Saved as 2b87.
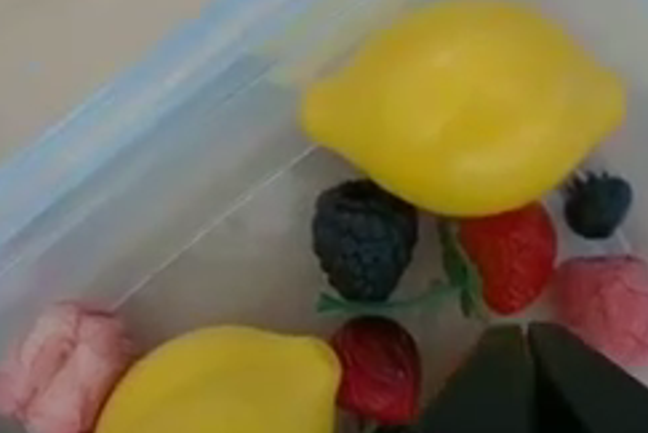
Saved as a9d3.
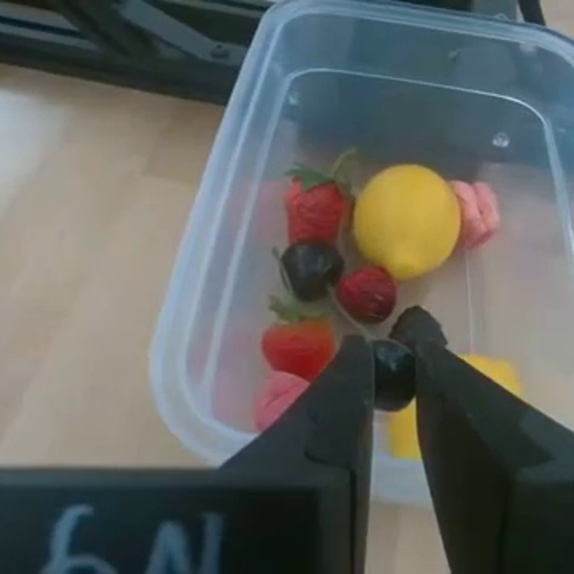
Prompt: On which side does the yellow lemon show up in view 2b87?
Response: Right

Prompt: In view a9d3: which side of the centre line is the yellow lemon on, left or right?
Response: Right

